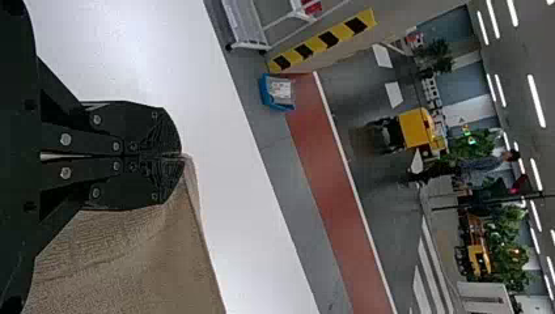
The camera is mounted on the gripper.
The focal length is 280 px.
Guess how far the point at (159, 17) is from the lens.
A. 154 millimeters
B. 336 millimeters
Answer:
B
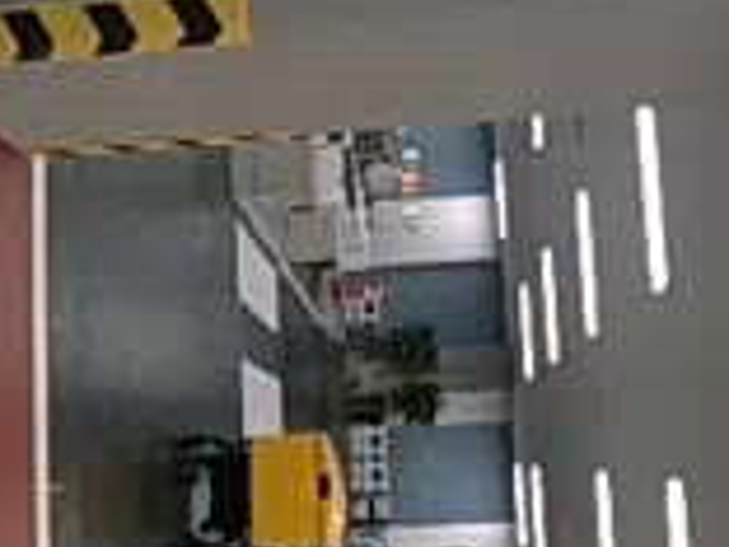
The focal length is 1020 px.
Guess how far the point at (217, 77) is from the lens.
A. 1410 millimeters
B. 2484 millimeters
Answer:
B
